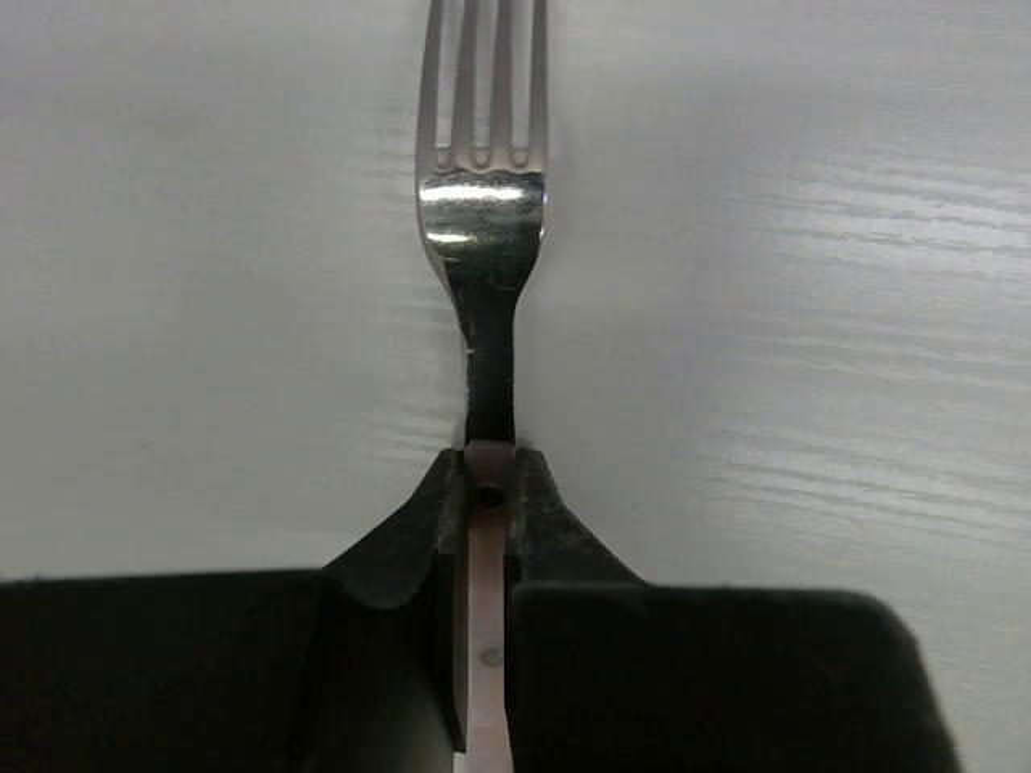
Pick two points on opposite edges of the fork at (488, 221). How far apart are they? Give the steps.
Physical span ≈ 2.5 cm
Edge pixels: (419, 221), (542, 221)
Span in the image = 542 − 419 = 123 px
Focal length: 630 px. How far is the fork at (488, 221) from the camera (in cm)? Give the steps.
Depth = focal length × physical span / span in the image = 630 × 2.5 / 123 = 12.8 cm
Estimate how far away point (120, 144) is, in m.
0.14
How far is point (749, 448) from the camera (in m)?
0.14
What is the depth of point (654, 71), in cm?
12.1
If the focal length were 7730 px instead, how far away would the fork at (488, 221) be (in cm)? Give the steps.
Depth = focal length × physical span / span in the image = 7730 × 2.5 / 123 = 157.1 cm
